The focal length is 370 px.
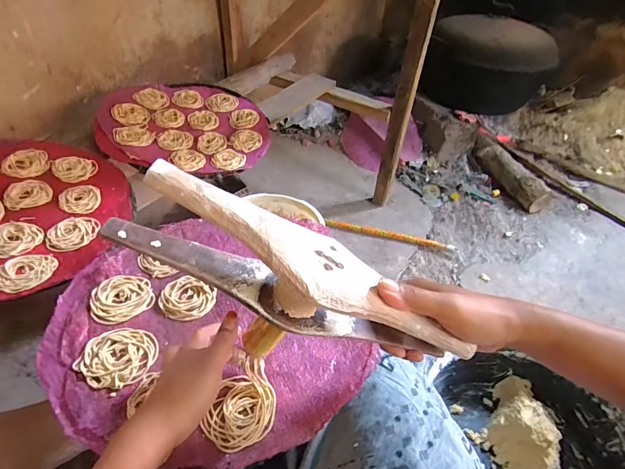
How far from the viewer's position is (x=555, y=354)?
0.292m

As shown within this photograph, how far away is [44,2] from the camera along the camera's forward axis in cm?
79.3

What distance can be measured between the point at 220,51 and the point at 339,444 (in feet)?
3.950

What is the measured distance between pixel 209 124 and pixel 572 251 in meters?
1.137

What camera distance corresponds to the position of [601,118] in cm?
155.1

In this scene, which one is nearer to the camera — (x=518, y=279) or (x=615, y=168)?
(x=518, y=279)

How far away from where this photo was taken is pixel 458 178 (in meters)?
1.415

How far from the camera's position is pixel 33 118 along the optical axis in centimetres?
87.1

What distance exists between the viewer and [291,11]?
1.044 meters

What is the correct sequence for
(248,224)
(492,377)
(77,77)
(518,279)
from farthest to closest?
(518,279) > (77,77) > (492,377) > (248,224)

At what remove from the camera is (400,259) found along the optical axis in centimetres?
106.2

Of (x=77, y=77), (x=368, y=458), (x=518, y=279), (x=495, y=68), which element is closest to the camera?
(x=368, y=458)

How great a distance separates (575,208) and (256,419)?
1386 millimetres

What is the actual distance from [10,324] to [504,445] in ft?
3.742

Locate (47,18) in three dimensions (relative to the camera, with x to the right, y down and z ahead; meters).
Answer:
(-0.589, -0.479, 0.811)

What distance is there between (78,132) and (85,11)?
287 mm

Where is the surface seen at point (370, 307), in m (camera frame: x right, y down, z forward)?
(0.045, 0.056, 0.282)

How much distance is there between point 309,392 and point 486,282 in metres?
0.809

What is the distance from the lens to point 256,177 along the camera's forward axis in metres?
1.346

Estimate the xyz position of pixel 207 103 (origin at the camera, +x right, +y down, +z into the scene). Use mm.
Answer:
(-264, -328, 915)

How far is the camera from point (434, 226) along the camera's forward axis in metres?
1.208

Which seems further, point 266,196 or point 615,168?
point 615,168

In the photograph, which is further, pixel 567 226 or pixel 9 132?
pixel 567 226
